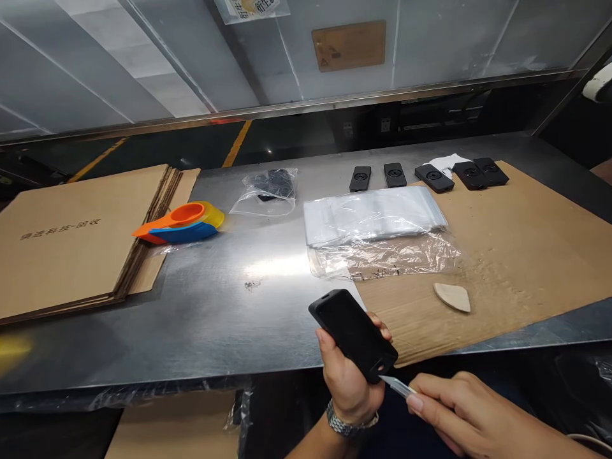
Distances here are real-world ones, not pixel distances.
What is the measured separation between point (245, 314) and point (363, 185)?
45.6 cm

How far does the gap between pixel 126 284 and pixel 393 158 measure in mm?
769

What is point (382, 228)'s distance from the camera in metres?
0.398

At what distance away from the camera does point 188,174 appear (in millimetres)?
774

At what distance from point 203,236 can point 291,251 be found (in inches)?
9.17

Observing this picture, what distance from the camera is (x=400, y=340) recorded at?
0.296 metres

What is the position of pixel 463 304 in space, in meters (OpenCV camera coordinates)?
(0.257, 0.165, 0.286)

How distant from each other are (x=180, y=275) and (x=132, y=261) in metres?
0.119

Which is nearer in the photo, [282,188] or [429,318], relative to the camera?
[429,318]

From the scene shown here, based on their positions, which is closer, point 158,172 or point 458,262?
point 458,262

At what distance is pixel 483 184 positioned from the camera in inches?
16.07

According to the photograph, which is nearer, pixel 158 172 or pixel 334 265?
pixel 334 265

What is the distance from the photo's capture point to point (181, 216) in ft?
1.863

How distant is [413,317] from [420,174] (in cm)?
44.6

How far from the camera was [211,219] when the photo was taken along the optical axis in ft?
1.831

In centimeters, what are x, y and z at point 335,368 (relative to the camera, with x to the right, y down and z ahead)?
(2.9, 17.9, 19.4)

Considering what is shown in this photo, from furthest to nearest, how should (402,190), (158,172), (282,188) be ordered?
(158,172) > (282,188) > (402,190)

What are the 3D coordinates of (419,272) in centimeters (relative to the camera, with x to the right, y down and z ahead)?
(21.5, 11.1, 34.9)

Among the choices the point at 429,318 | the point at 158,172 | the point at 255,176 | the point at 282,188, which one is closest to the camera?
the point at 429,318

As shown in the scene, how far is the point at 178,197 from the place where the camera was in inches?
28.19

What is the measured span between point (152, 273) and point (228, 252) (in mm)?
174

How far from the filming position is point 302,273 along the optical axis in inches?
16.76

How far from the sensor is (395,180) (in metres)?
0.482
